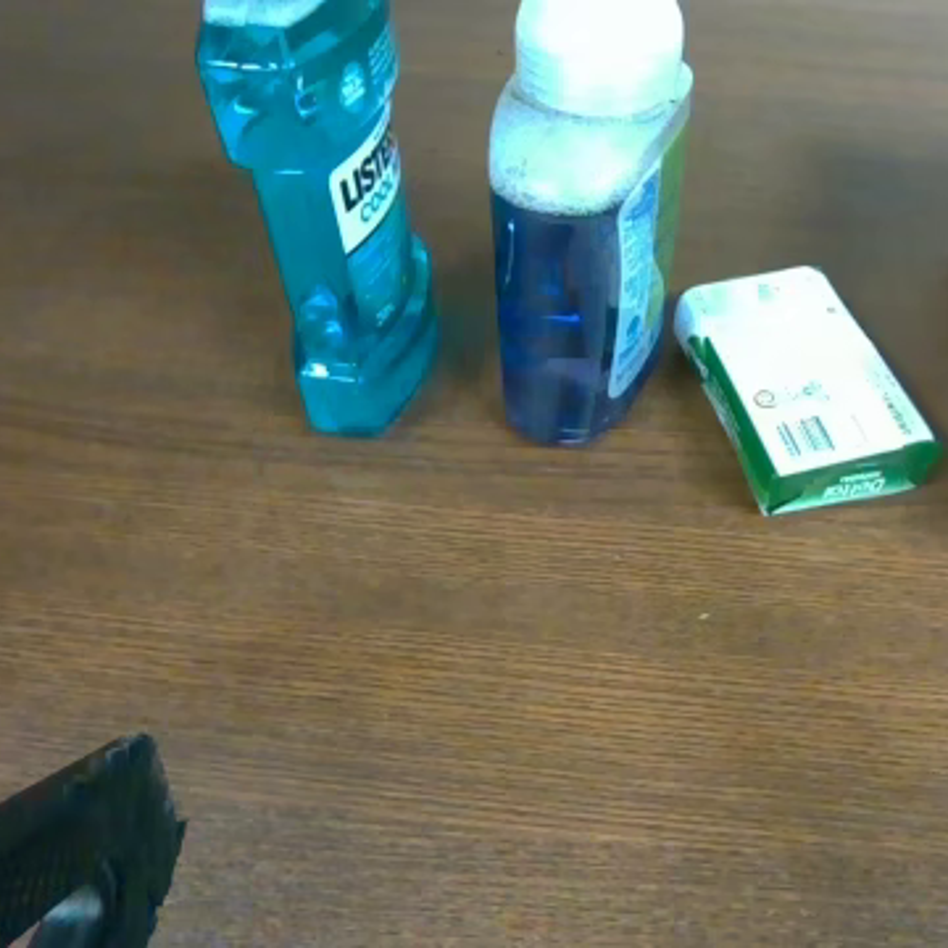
If the white cap @ column 599, row 48 slides right in the image, does the sideways gap between it and the teal mouthwash bottle @ column 293, row 53 get smaller? Format: JSON
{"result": "no"}

Asked to hand over the left-hand one of the two as seen in the picture, which would you give, the white cap @ column 599, row 48 or the teal mouthwash bottle @ column 293, row 53? Format: JSON
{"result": "the teal mouthwash bottle"}

